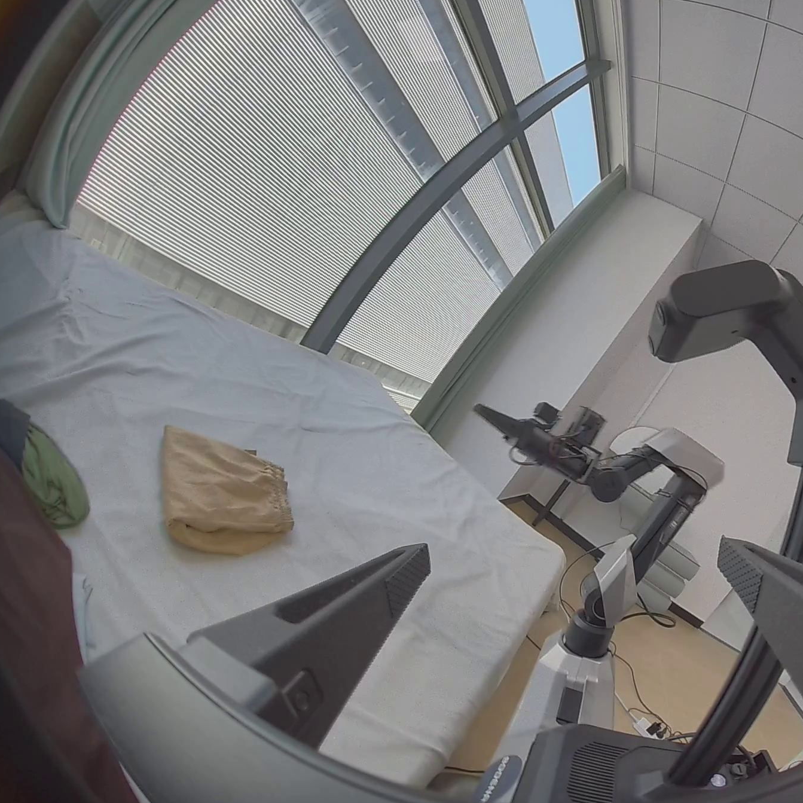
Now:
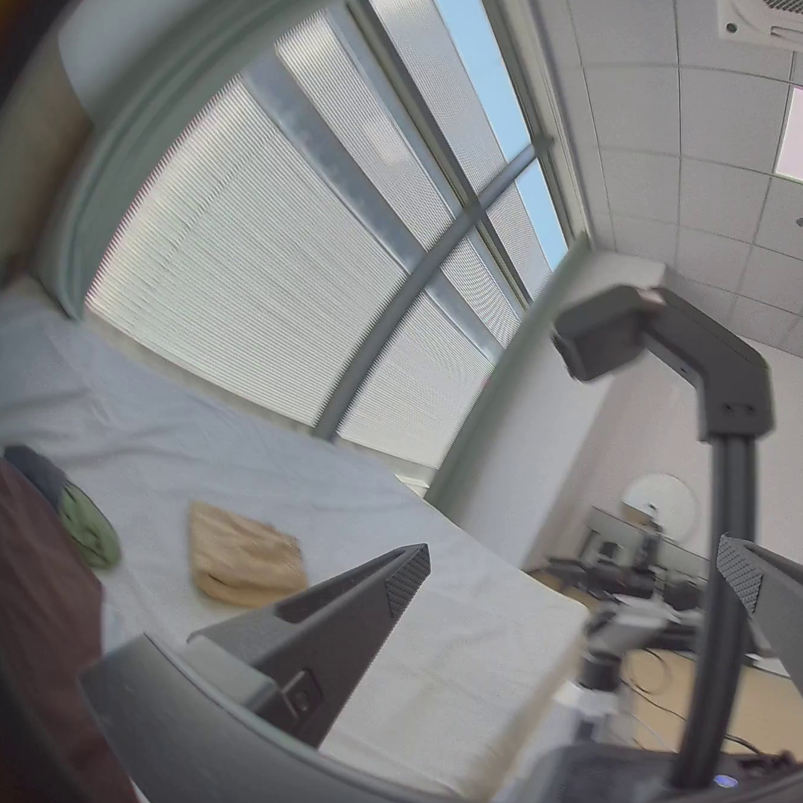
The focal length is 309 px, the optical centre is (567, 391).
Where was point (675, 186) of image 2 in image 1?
[731, 142]
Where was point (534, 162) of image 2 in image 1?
[583, 84]
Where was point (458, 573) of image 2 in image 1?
[446, 507]
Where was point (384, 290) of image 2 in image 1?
[399, 196]
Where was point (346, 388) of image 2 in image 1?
[346, 297]
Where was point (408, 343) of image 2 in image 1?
[418, 256]
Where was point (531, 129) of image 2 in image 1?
[587, 48]
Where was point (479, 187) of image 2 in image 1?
[518, 100]
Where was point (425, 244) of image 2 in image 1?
[445, 155]
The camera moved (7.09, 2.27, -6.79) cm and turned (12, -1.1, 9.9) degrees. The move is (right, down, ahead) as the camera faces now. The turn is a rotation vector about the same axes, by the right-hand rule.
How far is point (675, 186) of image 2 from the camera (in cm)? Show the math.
Match in image 1: (731, 142)
Lens distortion: too large to triangulate
Estimated depth ≈ 194.1 cm
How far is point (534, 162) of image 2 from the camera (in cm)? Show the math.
Match in image 1: (583, 84)
Lens distortion: too large to triangulate
Estimated depth ≈ 211.6 cm
